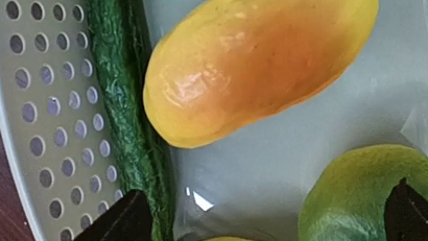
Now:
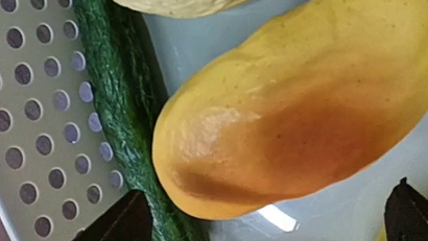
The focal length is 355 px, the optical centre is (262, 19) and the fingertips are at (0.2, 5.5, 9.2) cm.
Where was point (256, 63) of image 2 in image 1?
out of view
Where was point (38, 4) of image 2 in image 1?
out of view
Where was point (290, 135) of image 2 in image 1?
[263, 48]
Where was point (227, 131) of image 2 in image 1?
[216, 46]
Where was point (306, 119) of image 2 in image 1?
[276, 35]
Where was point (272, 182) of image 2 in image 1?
[247, 91]
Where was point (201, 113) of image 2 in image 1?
[197, 32]
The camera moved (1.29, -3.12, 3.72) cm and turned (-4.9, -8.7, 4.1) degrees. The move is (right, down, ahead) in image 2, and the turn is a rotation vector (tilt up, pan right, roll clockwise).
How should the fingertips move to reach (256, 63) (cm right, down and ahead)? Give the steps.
Match in image 1: out of view, so can't triangulate
Depth: about 9.1 cm
Right of the camera = (x - centre x) * depth / focal length = (256 - 262) * 9.1 / 355 = -0.2 cm
Down from the camera = (y - centre y) * depth / focal length = (63 - 19) * 9.1 / 355 = 1.1 cm
From the fingertips = (right, down, depth) - fingertips = (-0.2, 1.1, 9.1) - (0.2, 5.5, 9.2) = (-0.4, -4.4, -0.1) cm
Between the fingers? no
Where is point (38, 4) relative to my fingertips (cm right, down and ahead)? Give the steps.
Match in image 1: out of view, so can't triangulate
Depth: about 13.0 cm
Right of the camera: about -9.5 cm
Down from the camera: about -0.6 cm
From the fingertips = (right, down, depth) - fingertips = (-9.5, -0.6, 13.0) - (0.2, 5.5, 9.2) = (-9.7, -6.1, 3.8) cm
Between the fingers? no
